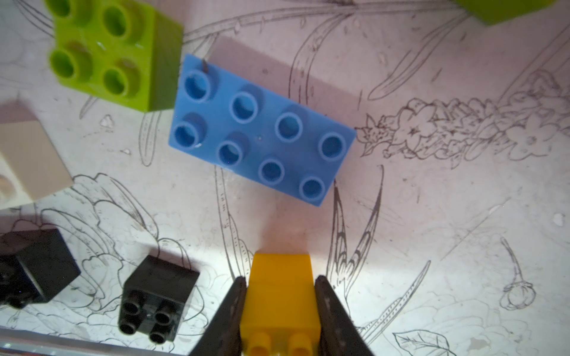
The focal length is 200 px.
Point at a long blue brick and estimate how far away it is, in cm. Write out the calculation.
Location: (262, 133)
Endpoints: (176, 98), (337, 172)
Size in the image = √((337 - 176)² + (172 - 98)²) = 177 px
Actual size ≈ 6.3 cm
Distance = focal length × actual size / size in the image = 200 × 6.3 / 177 = 7.1 cm
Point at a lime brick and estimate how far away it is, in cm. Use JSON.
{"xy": [114, 53], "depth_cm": 6.5}
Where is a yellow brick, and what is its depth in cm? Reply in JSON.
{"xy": [279, 296], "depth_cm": 8.6}
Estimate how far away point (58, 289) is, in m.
0.113
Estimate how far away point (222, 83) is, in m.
0.067
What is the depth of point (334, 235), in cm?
10.9
